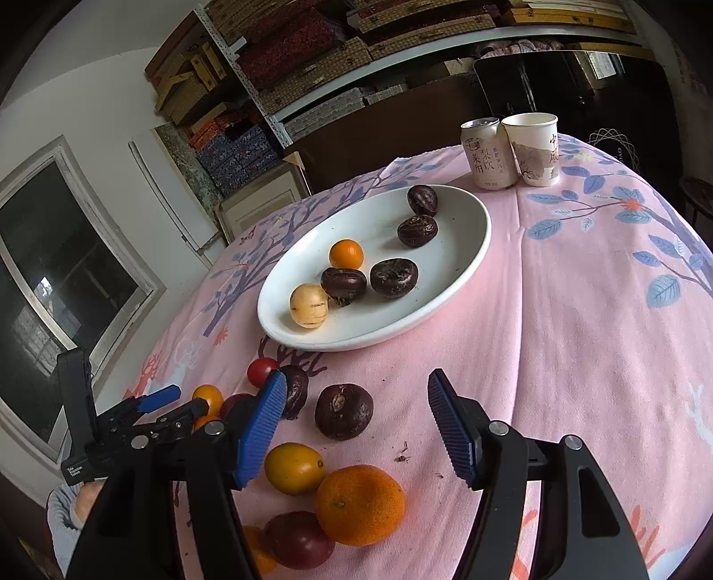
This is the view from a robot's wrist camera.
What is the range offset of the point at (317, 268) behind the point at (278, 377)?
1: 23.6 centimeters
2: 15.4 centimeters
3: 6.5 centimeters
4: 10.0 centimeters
1
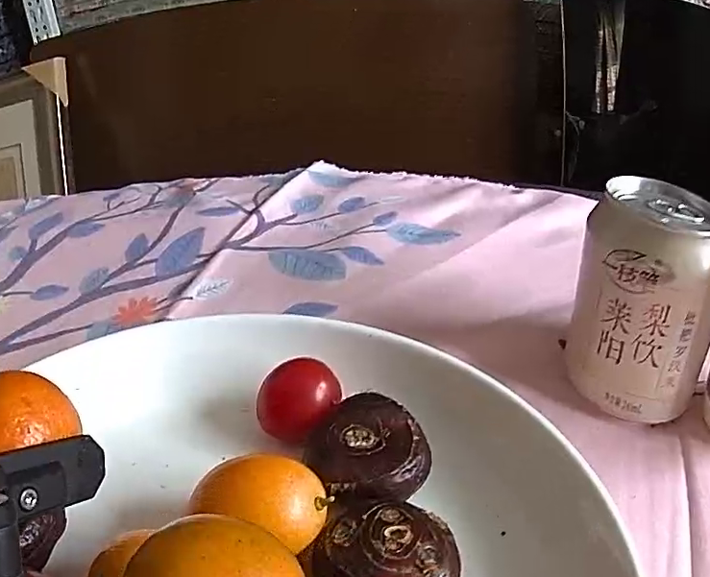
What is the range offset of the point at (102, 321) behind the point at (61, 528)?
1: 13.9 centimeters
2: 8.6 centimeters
1
